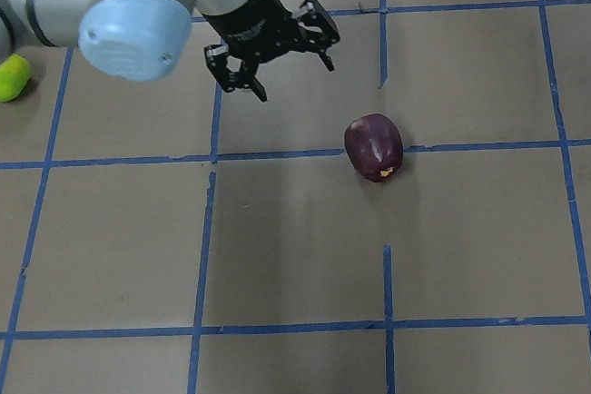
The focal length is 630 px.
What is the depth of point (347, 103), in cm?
91.3
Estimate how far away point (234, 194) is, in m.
0.869
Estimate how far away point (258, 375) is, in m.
0.770
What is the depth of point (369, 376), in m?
0.763
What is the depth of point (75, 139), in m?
0.914
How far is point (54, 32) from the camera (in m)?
0.506
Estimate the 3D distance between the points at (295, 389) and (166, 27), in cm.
47.3
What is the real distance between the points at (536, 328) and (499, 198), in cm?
17.2
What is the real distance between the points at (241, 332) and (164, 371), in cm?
10.1
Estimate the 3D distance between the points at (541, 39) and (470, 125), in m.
0.180
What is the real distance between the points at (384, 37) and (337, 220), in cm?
29.5
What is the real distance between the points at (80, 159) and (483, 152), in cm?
57.0
